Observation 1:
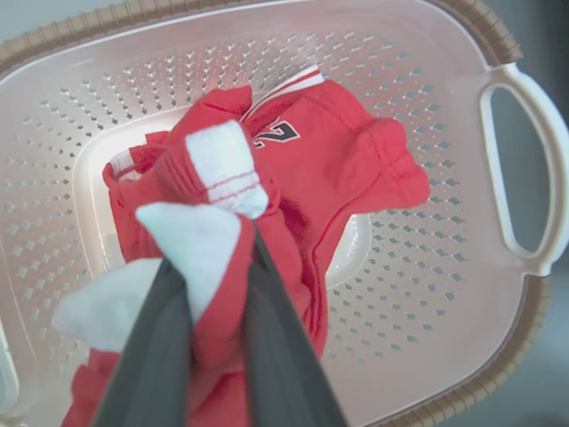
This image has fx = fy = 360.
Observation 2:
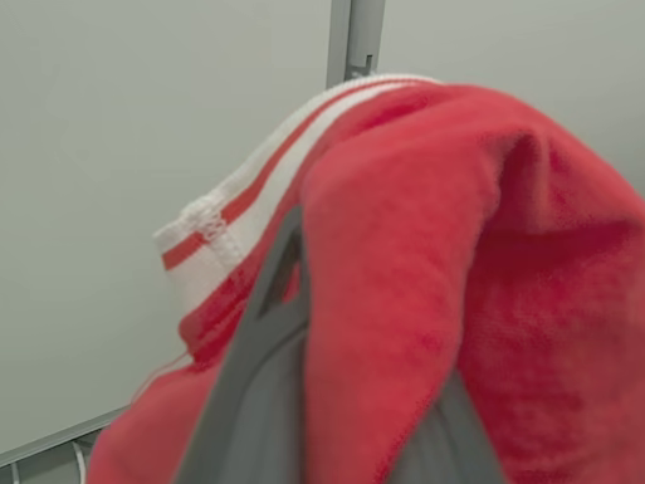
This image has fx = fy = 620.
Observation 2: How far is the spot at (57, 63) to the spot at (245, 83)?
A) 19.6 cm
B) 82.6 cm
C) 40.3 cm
A
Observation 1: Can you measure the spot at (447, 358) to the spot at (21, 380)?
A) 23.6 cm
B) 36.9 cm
A
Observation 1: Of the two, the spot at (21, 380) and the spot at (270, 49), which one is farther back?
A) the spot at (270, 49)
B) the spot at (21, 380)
A
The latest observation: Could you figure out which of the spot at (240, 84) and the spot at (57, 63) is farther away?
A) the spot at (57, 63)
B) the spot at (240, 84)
B
